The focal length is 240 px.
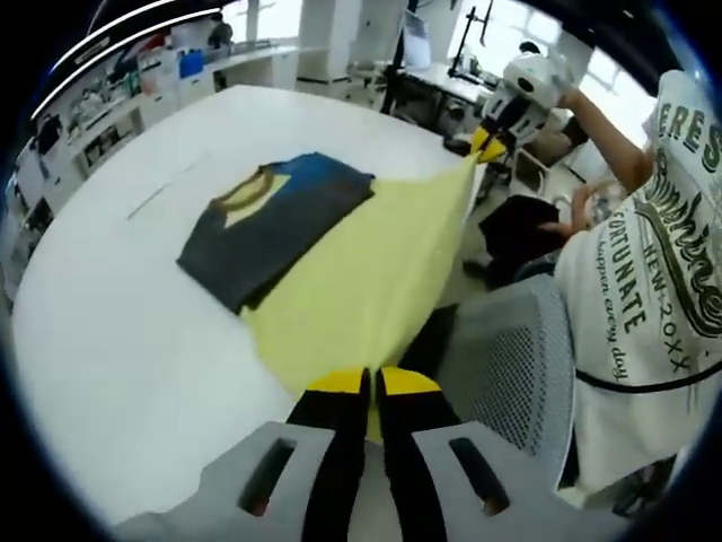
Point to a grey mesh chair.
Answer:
(508, 373)

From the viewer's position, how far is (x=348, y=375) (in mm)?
104

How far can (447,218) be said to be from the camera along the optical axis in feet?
0.74

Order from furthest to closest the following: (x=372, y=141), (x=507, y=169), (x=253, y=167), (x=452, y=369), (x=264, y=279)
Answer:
(x=507, y=169) > (x=372, y=141) > (x=253, y=167) > (x=264, y=279) > (x=452, y=369)

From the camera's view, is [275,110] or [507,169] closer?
[275,110]

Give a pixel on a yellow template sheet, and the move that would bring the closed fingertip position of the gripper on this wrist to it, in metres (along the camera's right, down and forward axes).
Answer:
(367, 282), offset (-0.002, -0.030, 0.154)

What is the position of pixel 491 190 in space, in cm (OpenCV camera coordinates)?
(97.8, -60.9, 171.8)

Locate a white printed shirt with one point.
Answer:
(643,260)

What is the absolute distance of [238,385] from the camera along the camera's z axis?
207 millimetres

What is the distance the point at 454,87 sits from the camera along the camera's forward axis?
0.63 meters

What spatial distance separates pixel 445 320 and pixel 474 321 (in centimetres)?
4.8

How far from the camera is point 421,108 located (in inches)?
72.35

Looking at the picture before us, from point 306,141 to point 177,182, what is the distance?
311mm

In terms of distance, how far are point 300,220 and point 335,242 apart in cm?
6.5

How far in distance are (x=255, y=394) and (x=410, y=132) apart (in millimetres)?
681

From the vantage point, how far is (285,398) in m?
0.21

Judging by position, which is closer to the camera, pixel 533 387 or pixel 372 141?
pixel 533 387

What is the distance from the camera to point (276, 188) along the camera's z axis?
1.225 ft

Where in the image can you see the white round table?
(102, 328)

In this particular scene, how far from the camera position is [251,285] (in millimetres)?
267

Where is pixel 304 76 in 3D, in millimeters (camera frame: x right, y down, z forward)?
(-1126, -3147, 2968)
